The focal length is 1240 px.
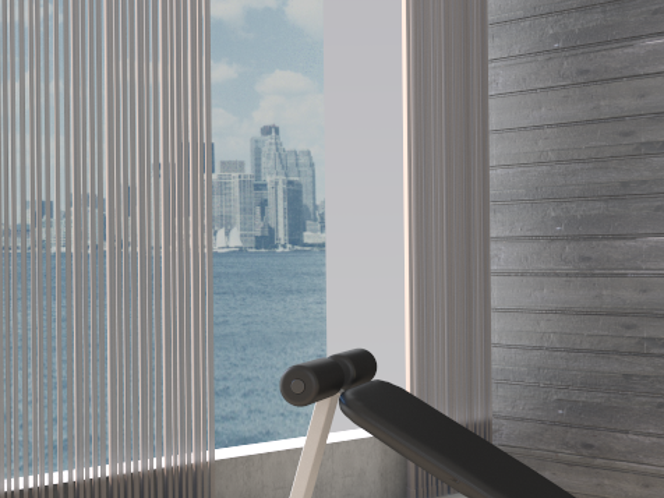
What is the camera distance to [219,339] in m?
33.5

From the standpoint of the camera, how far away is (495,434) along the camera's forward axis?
4.37m

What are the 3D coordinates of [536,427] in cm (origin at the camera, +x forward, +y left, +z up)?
(423, -70, -61)

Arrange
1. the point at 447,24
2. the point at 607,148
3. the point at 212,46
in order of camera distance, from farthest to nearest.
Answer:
the point at 212,46 → the point at 447,24 → the point at 607,148

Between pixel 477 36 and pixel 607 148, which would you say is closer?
pixel 607 148

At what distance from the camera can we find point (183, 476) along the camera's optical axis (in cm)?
406

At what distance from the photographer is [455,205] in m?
4.95

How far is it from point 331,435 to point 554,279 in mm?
1139

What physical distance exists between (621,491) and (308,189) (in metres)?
30.1

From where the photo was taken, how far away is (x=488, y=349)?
5.08 m

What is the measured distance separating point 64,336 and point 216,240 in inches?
186

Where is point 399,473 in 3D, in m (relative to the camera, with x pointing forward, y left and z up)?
(4.83, -0.26, -0.88)

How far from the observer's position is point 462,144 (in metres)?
4.97

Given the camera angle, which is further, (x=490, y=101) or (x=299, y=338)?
(x=299, y=338)

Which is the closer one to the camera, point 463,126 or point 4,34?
point 4,34

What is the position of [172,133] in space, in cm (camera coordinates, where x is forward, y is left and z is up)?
(404, 52, 38)

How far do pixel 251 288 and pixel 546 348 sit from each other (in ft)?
97.0

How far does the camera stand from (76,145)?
3.81 meters

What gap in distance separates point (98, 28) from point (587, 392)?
1966mm

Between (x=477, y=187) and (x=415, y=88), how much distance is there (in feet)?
1.71

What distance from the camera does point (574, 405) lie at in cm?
412

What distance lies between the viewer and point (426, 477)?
191 inches

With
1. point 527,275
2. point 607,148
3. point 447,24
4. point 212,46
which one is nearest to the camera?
point 607,148
